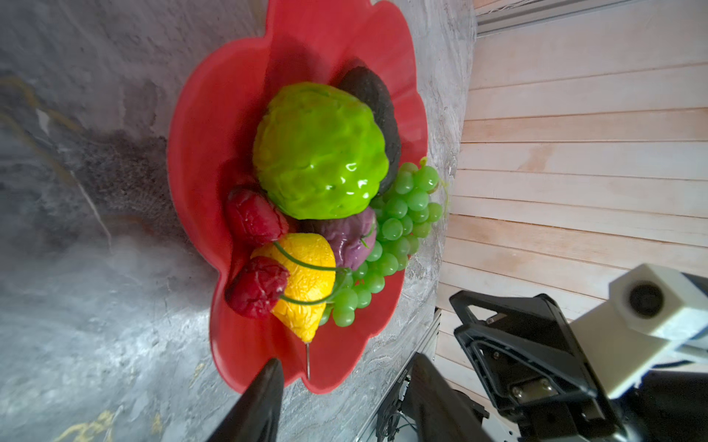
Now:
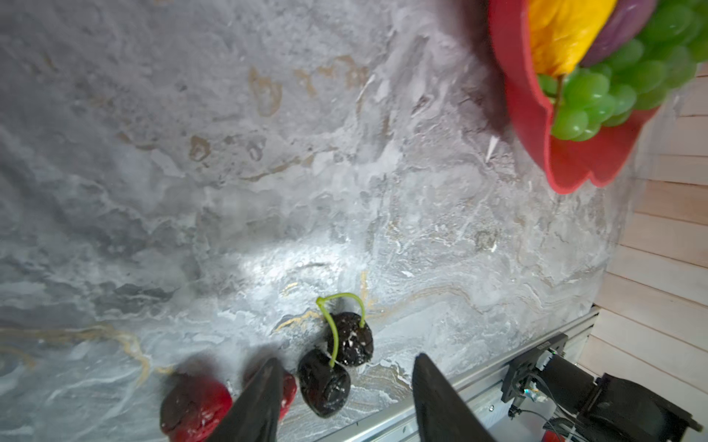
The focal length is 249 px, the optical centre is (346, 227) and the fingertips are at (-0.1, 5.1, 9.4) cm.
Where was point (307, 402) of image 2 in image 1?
out of view
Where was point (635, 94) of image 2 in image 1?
[383, 280]
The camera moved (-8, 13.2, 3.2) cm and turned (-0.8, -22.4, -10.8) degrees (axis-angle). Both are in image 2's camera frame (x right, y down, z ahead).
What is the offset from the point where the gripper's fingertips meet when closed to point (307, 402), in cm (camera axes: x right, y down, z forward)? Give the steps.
In image 1: out of view, so can't triangulate
Depth by eye ≈ 14.0 cm
Right of the camera ≈ -2.2 cm
Down from the camera ≈ 9.2 cm
From the fingertips = (right, down, depth) − fingertips = (-2.2, 9.2, 14.0) − (-0.1, 5.1, 9.4) = (-2.1, 4.1, 4.6) cm
If I closed now, would that point be between the fingertips? no
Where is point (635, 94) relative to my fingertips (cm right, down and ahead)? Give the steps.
In image 1: (383, 280)
Lens distortion: small
Without the rotation = (383, 280) rotated by (0.8, 22.4, 10.8) degrees = (481, 300)
Disparity in y = 300 − 94 = 206 px
Pixels from centre = 300 − 227 = 73 px
Depth = (focal length × move down − pixels from centre × move ahead) ÷ disparity = (249 × 13.2 − 73 × 3.2) ÷ 206 = (3286.8 − 233.6) ÷ 206 = 3053.2 ÷ 206 = 14.8 cm
Right of the camera ≈ 17.3 cm
Down from the camera ≈ -7.4 cm
From the fingertips = (right, down, depth) − fingertips = (17.3, -7.4, 14.8) − (-0.1, 5.1, 9.4) = (17.4, -12.5, 5.4) cm
If I closed now, would that point be between the fingertips? no
